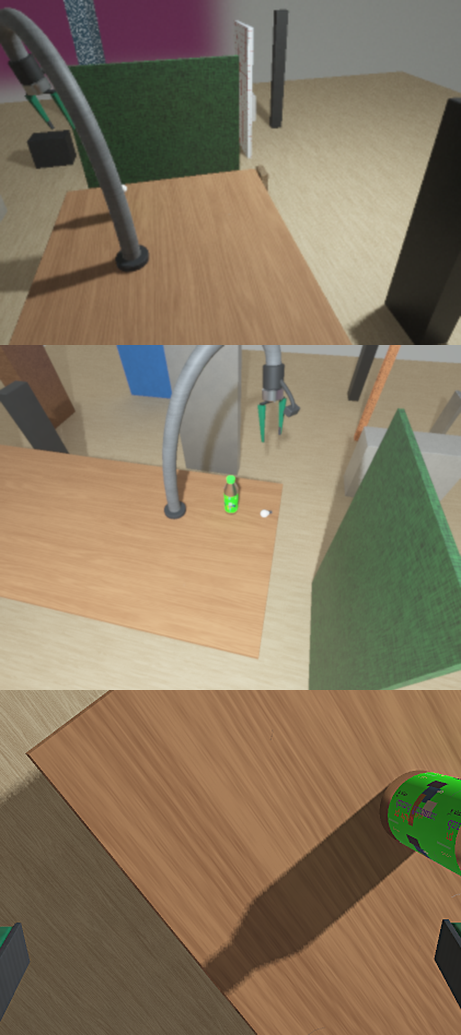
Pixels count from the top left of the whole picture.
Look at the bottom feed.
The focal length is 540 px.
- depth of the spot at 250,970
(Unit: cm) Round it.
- 43 centimetres.
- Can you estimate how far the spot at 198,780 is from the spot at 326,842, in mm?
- 105 millimetres.
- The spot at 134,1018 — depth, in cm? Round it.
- 141 centimetres.
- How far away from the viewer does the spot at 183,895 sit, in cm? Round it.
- 40 centimetres.
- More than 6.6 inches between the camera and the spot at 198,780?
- Yes.
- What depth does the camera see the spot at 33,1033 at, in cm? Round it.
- 138 centimetres.
